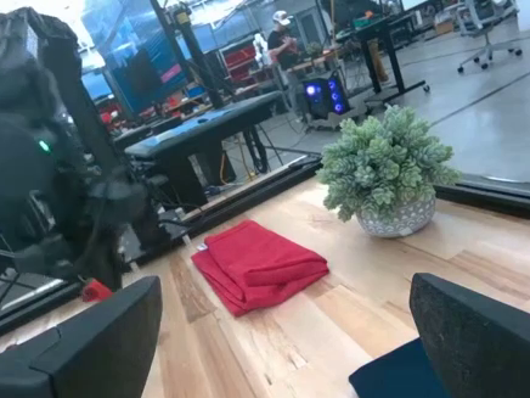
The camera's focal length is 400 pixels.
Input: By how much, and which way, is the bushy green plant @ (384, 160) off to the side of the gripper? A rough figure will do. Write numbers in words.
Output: Right by one hundred twenty-eight millimetres
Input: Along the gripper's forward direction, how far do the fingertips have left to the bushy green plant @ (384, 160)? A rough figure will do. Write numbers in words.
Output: Three hundred six millimetres
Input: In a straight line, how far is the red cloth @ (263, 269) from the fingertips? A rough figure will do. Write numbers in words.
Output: Three hundred sixty-one millimetres
